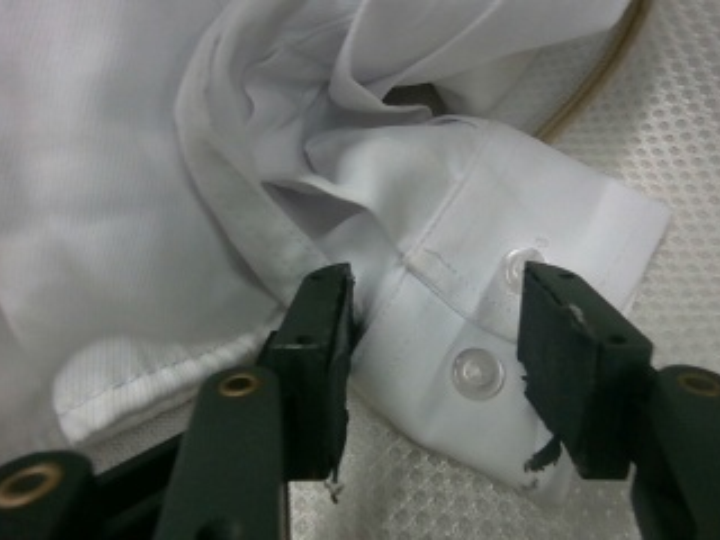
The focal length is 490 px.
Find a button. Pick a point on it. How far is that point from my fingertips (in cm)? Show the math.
Where the fingertips would meet: at (440, 302), depth ≈ 11.4 cm
Button: at (475, 367), depth ≈ 10.0 cm
Forward = object depth - fingertip depth = 10.0 - 11.4 = -1.4 cm
Right of the fingertips ≈ 0.6 cm
Down from the fingertips ≈ 1.2 cm
Total distance = sqrt(forward^2 + right^2 + down^2) = sqrt((-1.4)^2 + 0.6^2 + 1.2^2) = 1.9 cm
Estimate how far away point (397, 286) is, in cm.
10.8
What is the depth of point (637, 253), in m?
0.123
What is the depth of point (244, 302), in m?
0.124
